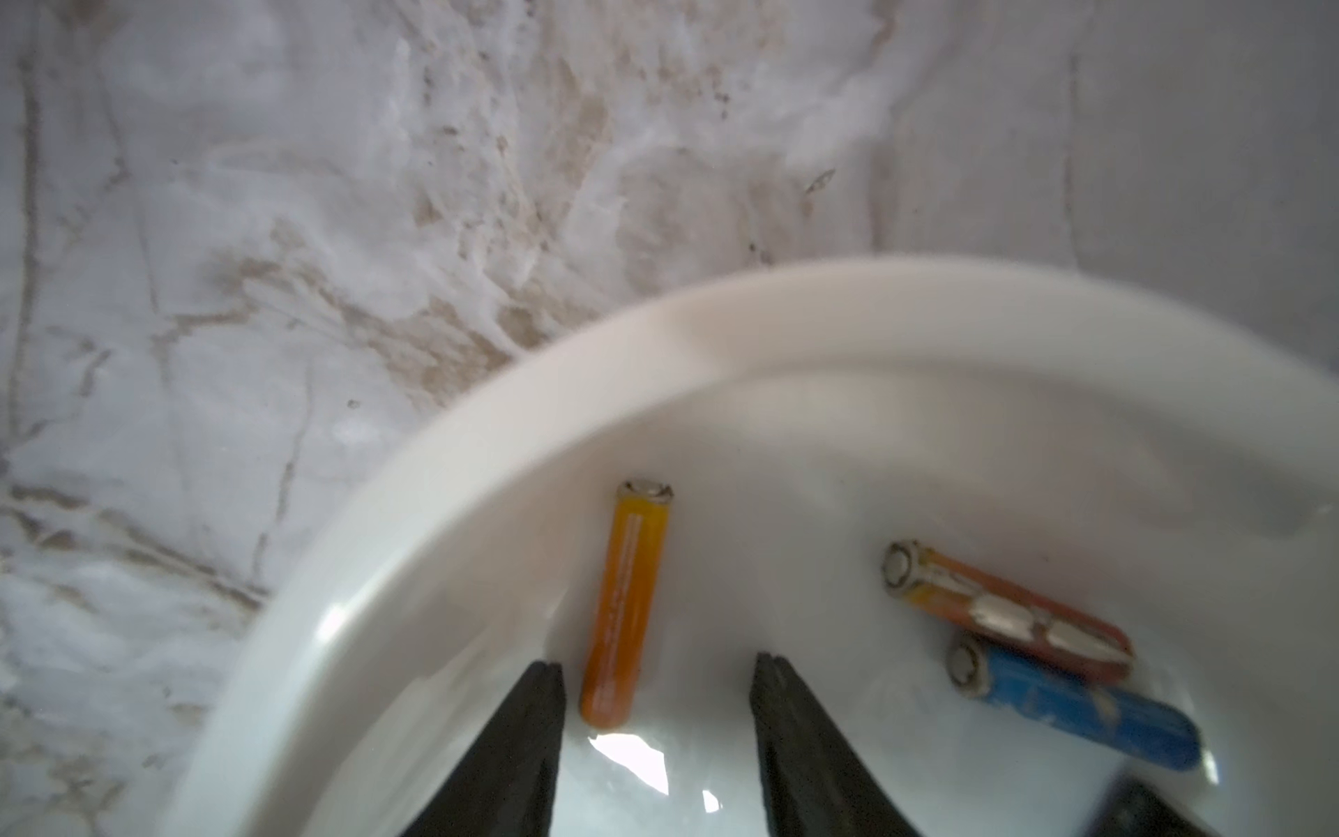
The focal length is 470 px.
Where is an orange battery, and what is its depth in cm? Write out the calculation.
Location: (626, 604)
Opposite edges: (602, 729), (647, 481)
Size in the image = √((647 − 602)² + (729 − 481)²) = 252 px
Actual size ≈ 4.8 cm
Distance = focal length × actual size ÷ size in the image = 470 × 4.8 ÷ 252 = 9.0 cm
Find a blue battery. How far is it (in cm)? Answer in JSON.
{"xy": [1079, 707], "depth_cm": 8.3}
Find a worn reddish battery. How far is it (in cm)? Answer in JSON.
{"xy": [1008, 612], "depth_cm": 8.5}
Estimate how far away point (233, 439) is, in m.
0.096
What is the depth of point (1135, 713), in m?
0.082
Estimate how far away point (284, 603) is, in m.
0.099
